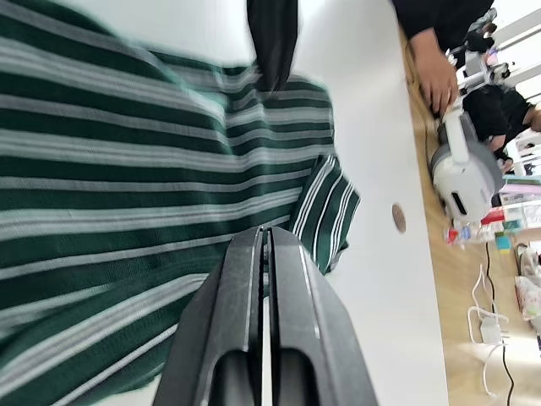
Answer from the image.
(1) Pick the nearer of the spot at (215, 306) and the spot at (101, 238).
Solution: The closer one is the spot at (215, 306).
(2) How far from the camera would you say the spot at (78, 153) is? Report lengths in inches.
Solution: Estimated at 5.3 in.
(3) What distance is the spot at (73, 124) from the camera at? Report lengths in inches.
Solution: About 5.3 in from the camera.
